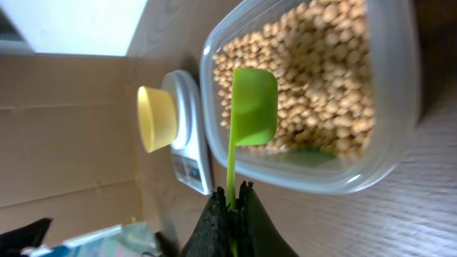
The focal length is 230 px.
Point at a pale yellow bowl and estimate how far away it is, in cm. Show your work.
Pixel: (158, 117)
Edge pixels: (155, 89), (160, 147)
Span in pixels = sqrt((160 - 155)**2 + (147 - 89)**2) = 58 px
Physical span ~ 9.9 cm
Depth = focal length * physical span / span in pixels = 230 * 9.9 / 58 = 39.3 cm
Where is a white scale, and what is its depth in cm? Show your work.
Pixel: (189, 146)
Edge pixels: (177, 71), (195, 189)
Span in pixels = sqrt((195 - 177)**2 + (189 - 71)**2) = 119 px
Physical span ~ 21.6 cm
Depth = focal length * physical span / span in pixels = 230 * 21.6 / 119 = 41.7 cm
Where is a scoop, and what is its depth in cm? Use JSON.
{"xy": [254, 88], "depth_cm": 12.0}
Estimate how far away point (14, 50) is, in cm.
91.5
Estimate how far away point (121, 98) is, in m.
1.106
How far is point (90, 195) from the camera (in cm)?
104.3
